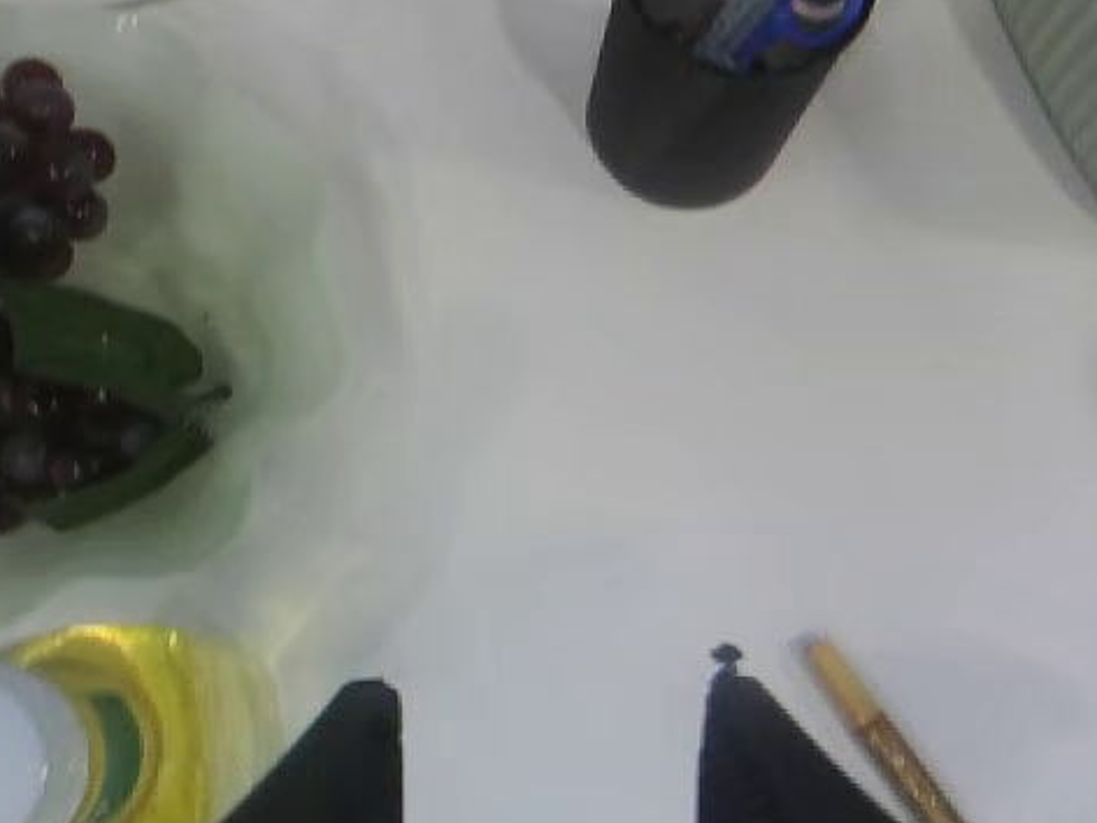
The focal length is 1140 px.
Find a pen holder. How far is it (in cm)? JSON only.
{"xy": [686, 131], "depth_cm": 40.3}
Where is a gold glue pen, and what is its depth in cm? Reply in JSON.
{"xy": [833, 670], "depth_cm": 41.8}
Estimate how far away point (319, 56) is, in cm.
46.3
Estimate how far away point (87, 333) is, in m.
0.35
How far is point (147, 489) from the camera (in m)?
0.37
